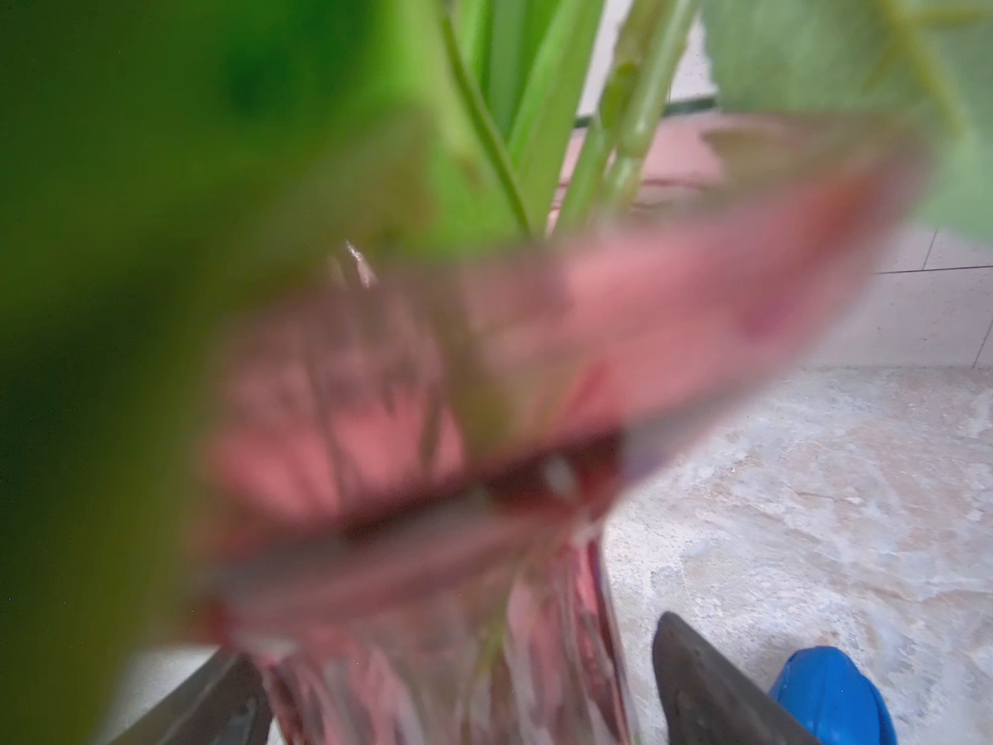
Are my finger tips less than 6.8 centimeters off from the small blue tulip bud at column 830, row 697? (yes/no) No
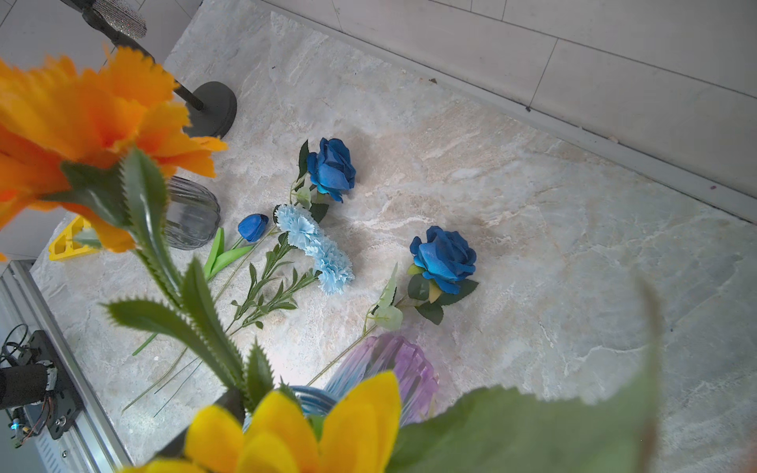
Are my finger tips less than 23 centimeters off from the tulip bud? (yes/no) No
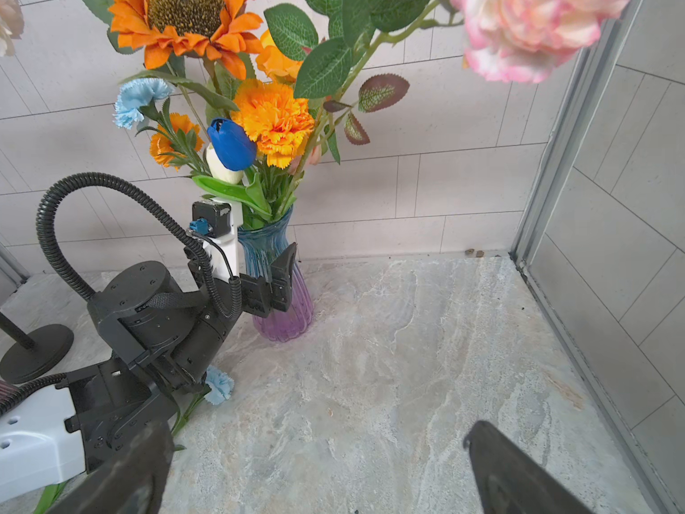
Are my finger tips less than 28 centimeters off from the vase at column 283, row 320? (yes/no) No
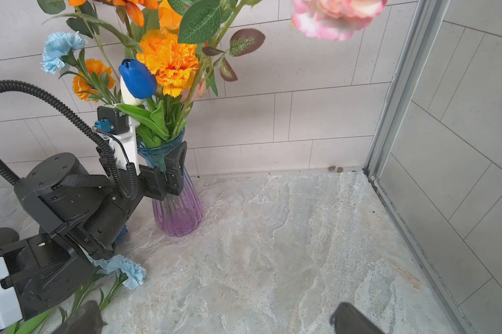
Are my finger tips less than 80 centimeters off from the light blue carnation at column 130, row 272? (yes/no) Yes
